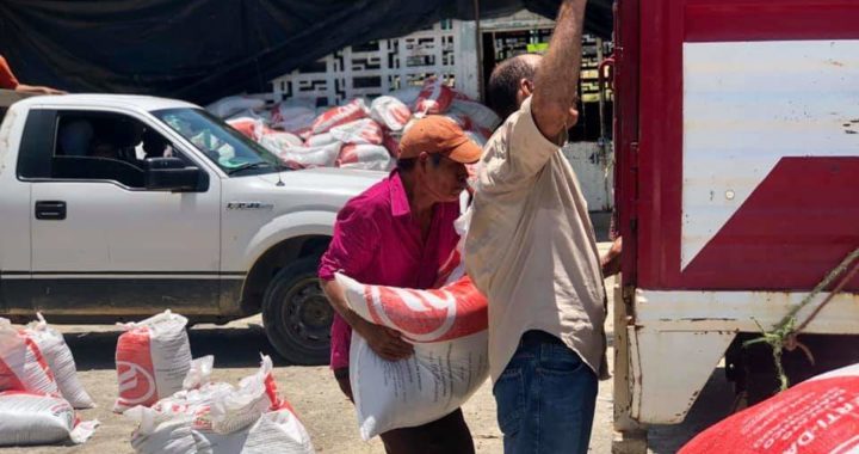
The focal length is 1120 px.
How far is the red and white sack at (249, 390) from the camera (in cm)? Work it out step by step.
Edge pixels: (210, 423), (272, 378)
Physical size ≈ 32.1 cm
Apparent size = √((272 − 210)² + (423 − 378)²) = 77 px
Distance = focal length × physical size ÷ apparent size = 1120 × 32.1 ÷ 77 = 466.9 cm
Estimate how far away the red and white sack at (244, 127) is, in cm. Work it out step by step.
Edge pixels: (227, 119), (260, 139)
Physical size ≈ 39.5 cm
Apparent size = √((260 − 227)² + (139 − 119)²) = 39 px
Distance = focal length × physical size ÷ apparent size = 1120 × 39.5 ÷ 39 = 1134.4 cm
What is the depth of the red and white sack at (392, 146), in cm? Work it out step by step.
Edge pixels: (394, 133), (391, 157)
Physical size ≈ 24.5 cm
Apparent size = √((394 − 391)² + (157 − 133)²) = 24 px
Distance = focal length × physical size ÷ apparent size = 1120 × 24.5 ÷ 24 = 1143.3 cm
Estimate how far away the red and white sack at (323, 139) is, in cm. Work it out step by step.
Edge pixels: (305, 145), (337, 138)
Physical size ≈ 31.8 cm
Apparent size = √((337 − 305)² + (145 − 138)²) = 33 px
Distance = focal length × physical size ÷ apparent size = 1120 × 31.8 ÷ 33 = 1079.3 cm
